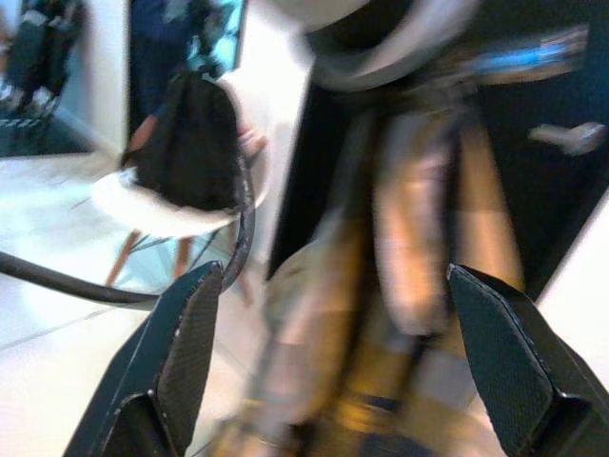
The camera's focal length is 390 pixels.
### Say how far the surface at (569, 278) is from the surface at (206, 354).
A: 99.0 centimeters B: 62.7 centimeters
A: 99.0 centimeters

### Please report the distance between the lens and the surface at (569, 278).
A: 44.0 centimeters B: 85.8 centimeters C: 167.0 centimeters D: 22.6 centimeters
B: 85.8 centimeters

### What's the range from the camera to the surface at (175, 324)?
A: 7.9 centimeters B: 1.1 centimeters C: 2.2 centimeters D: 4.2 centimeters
A: 7.9 centimeters

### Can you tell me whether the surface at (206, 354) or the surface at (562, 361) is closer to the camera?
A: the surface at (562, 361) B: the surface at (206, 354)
A: the surface at (562, 361)

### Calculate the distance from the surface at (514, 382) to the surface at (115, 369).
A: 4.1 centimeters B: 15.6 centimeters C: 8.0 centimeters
C: 8.0 centimeters

